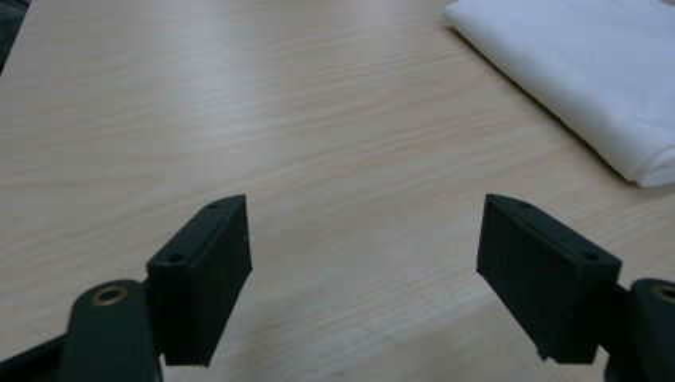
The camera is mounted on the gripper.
**Which of the spot at (212,285) and the cloth @ (588,72) is the camera farther from?
Options: the spot at (212,285) | the cloth @ (588,72)**
the cloth @ (588,72)

**Which of the spot at (51,287) and the spot at (180,266) is the camera farther from?
Options: the spot at (51,287) | the spot at (180,266)**
the spot at (51,287)

**Which of the spot at (335,118) and the spot at (473,42) is the camera farther from?
Options: the spot at (335,118) | the spot at (473,42)**
the spot at (473,42)

**Which of the spot at (273,112) and the spot at (572,312) is the camera farther from?
Options: the spot at (273,112) | the spot at (572,312)**
the spot at (273,112)

